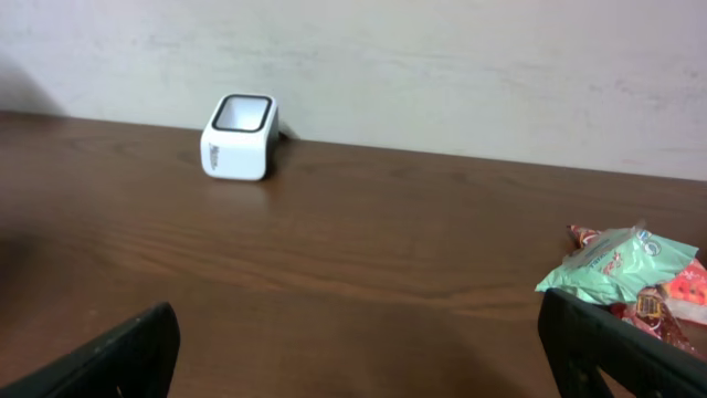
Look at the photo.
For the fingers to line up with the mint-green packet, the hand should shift 0.249 m to the right.
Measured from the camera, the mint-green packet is 0.317 m away.
